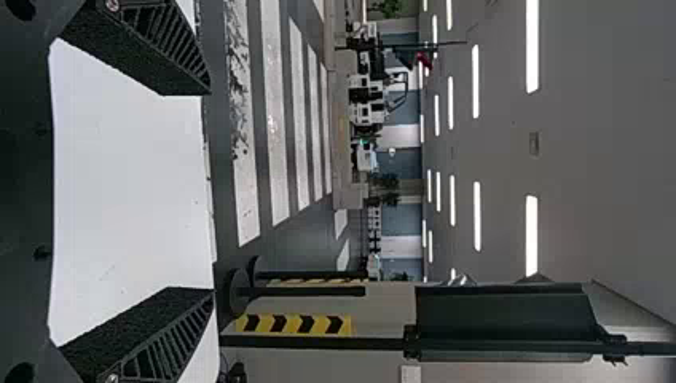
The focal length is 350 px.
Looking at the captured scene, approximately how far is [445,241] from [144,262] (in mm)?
9830

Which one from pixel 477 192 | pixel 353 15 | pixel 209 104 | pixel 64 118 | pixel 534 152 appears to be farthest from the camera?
pixel 353 15

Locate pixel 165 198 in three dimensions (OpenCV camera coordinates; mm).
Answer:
(-250, 12, 483)

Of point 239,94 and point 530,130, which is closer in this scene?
point 239,94

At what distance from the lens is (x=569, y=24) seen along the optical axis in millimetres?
3055

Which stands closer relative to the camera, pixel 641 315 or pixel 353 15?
pixel 641 315

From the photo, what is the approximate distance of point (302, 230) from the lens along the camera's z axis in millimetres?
4252

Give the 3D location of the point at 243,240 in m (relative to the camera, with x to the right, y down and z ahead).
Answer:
(-0.734, 0.368, 2.535)

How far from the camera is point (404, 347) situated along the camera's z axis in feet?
4.65

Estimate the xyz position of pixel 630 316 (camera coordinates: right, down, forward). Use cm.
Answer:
(180.0, 79.6, 215.3)

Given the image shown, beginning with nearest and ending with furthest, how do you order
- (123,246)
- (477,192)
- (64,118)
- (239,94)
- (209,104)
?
(64,118)
(123,246)
(209,104)
(239,94)
(477,192)

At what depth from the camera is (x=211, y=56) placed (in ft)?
7.05

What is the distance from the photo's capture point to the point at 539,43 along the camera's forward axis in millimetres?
3648

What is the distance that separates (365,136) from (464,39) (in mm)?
4008

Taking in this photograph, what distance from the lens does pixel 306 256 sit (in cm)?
446.6

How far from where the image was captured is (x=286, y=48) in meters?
3.78

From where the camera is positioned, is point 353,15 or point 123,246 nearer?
point 123,246

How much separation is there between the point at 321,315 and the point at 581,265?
7.516 ft

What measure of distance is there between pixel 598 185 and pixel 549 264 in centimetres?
116.5

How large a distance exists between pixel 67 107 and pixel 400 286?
278.1 cm

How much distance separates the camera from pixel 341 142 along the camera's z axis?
723.0cm

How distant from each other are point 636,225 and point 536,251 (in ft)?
5.30

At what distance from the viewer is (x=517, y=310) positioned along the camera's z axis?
1.46 meters
